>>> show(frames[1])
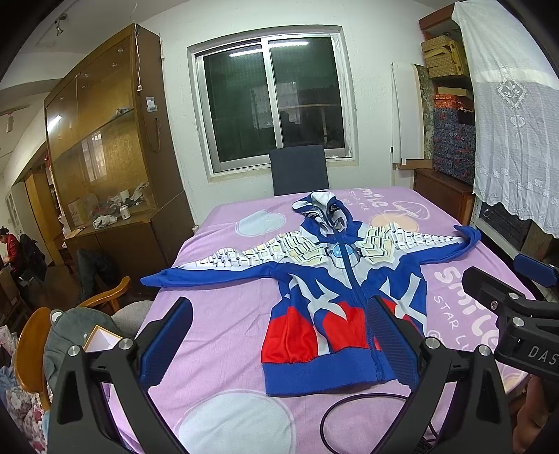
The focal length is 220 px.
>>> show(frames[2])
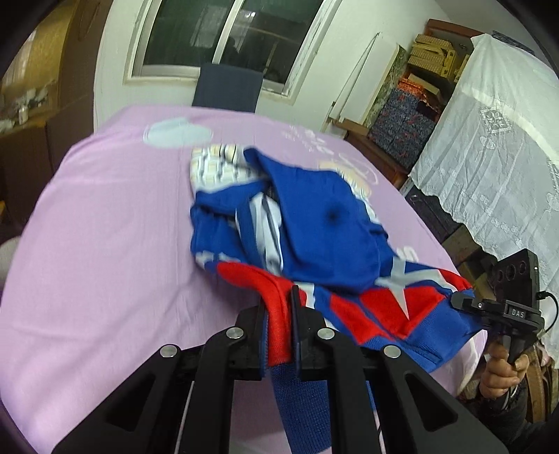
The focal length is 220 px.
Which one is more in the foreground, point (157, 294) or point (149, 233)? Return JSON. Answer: {"result": "point (157, 294)"}
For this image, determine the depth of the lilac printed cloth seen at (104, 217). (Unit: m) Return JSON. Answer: {"result_m": 0.20}
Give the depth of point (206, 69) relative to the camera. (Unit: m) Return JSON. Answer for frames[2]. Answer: {"result_m": 0.89}
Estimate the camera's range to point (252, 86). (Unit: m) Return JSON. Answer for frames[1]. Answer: {"result_m": 1.31}
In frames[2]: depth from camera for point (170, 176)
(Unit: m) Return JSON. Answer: {"result_m": 0.29}
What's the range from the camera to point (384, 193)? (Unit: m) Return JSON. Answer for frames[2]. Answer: {"result_m": 0.55}
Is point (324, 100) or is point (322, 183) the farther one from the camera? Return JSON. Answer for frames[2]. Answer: {"result": "point (324, 100)"}
